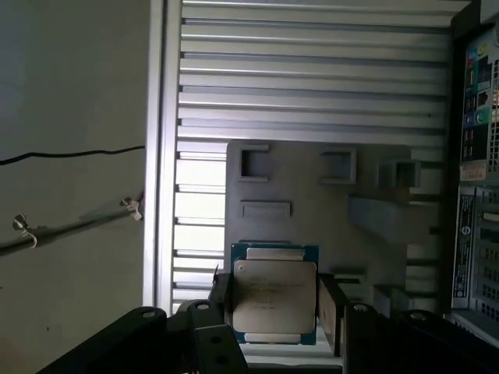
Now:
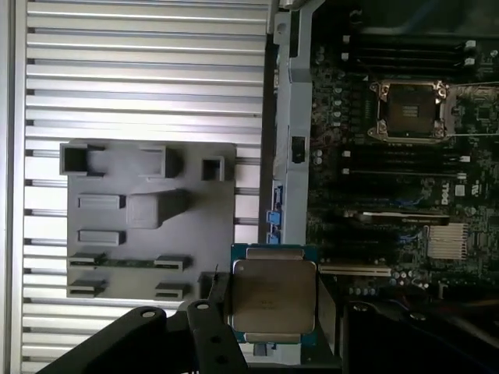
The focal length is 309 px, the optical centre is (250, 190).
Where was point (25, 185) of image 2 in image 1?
[175, 190]
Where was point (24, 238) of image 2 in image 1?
[173, 250]
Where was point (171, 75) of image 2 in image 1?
[341, 71]
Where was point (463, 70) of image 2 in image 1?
out of view
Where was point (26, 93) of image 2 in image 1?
[179, 90]
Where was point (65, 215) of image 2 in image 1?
[222, 224]
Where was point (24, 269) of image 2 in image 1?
[173, 284]
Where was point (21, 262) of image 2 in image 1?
[170, 275]
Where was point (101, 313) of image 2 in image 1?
hidden
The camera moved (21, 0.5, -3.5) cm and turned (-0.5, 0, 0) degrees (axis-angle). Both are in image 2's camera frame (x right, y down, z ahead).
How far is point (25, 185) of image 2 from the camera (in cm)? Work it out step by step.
In image 1: (175, 190)
Lens distortion: small
Without the rotation = (175, 190) rotated by (0.5, 0, 0) degrees = (175, 187)
Shift in x = 175 - 25 = 150 px
Pixels from centre = 175 - 250 = -75 px
Depth = (focal length · move right - pixels from centre · move ahead) / shift = (309 · 21 - (-75) · (-3.5)) / 150 = (6489 - 262.5) / 150 = 6226.5 / 150 = 41.5 cm
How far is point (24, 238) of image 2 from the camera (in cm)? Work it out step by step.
In image 1: (173, 250)
Lens distortion: small
Without the rotation = (173, 250) rotated by (0.5, 0, 0) degrees = (173, 247)
Shift in x = 173 - 24 = 149 px
Pixels from centre = 173 - 250 = -77 px
Depth = (focal length · move right - pixels from centre · move ahead) / shift = (309 · 21 - (-77) · (-3.5)) / 149 = (6489 - 269.5) / 149 = 6219.5 / 149 = 41.7 cm
